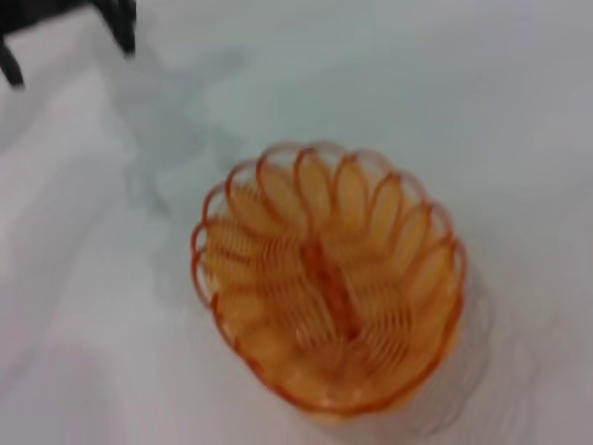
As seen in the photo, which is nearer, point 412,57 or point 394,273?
point 394,273

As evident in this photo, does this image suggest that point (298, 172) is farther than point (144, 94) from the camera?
No

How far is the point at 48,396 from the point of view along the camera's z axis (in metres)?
0.34

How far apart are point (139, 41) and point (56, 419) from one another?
1.461 ft

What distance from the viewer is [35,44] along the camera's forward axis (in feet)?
2.19

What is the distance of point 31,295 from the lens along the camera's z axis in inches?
15.62

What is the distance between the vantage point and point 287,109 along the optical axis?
1.652 ft

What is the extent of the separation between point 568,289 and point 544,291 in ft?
0.04

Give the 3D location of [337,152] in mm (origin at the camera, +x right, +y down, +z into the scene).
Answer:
(28, -57, 450)

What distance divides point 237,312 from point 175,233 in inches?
5.15

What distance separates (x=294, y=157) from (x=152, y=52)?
0.26 meters

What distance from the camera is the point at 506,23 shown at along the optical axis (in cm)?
54.7

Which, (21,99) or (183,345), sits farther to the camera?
(21,99)

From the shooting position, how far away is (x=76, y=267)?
1.341 ft

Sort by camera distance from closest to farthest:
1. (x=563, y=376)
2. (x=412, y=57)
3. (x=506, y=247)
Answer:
(x=563, y=376)
(x=506, y=247)
(x=412, y=57)

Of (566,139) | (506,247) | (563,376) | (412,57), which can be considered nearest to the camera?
(563,376)

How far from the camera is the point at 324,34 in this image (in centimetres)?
58.6

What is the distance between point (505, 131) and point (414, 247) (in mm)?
168

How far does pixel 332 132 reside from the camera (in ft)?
1.55

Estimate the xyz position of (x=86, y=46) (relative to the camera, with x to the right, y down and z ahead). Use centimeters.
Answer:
(-24.7, -20.3, 64.8)

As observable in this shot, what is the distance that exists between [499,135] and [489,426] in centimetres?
23.4

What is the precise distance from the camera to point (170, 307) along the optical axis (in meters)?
0.37

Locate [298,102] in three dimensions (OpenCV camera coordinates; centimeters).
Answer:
(-0.4, -11.0, 50.9)
